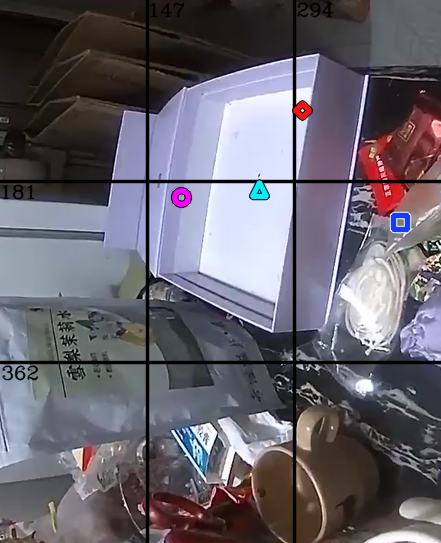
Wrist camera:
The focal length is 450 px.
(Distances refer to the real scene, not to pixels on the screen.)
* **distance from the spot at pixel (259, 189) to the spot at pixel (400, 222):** 21cm
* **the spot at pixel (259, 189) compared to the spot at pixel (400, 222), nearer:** the spot at pixel (400, 222)
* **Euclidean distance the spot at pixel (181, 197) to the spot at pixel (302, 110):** 18cm
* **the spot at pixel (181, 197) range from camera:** 51cm
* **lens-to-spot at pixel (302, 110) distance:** 40cm
